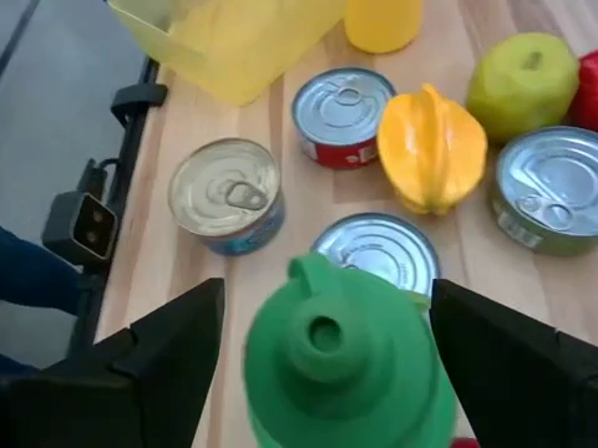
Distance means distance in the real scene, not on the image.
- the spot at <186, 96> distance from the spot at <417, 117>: 24.4 centimetres
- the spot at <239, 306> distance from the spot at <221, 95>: 21.1 centimetres
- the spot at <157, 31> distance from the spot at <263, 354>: 36.5 centimetres
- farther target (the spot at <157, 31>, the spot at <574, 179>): the spot at <157, 31>
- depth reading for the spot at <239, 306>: 29.7 centimetres
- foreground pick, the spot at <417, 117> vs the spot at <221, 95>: the spot at <417, 117>
